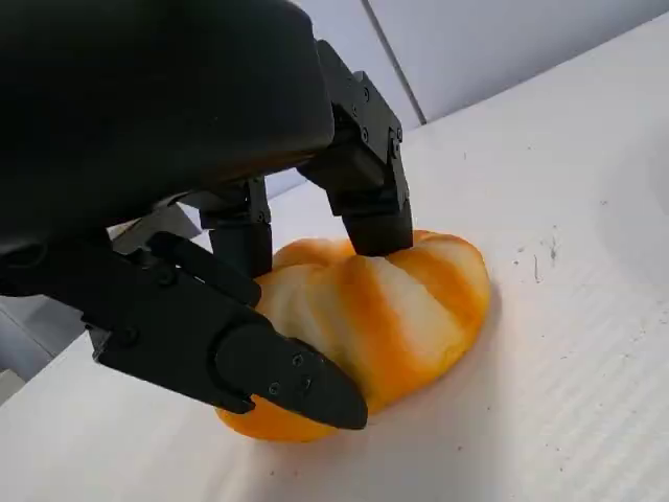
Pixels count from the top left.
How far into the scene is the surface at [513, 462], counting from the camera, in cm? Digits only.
10.7

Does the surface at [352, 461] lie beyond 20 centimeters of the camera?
No.

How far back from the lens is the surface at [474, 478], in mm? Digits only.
109

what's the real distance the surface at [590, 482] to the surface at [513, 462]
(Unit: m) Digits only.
0.018

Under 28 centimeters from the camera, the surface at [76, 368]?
No.

